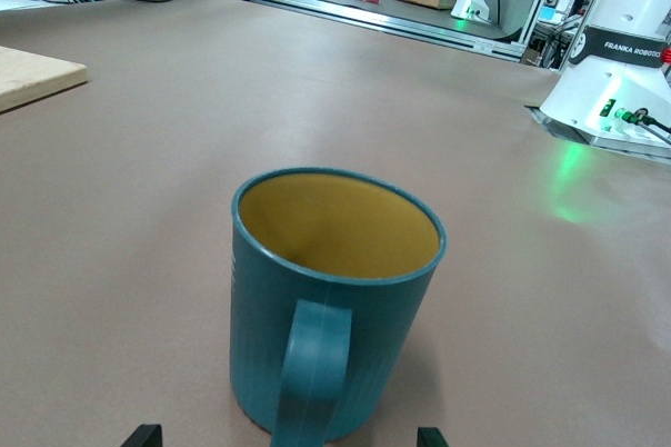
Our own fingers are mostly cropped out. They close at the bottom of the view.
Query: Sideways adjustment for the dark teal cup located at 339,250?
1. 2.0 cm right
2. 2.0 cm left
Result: 1
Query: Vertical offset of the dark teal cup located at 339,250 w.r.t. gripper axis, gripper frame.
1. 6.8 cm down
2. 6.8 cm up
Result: 2
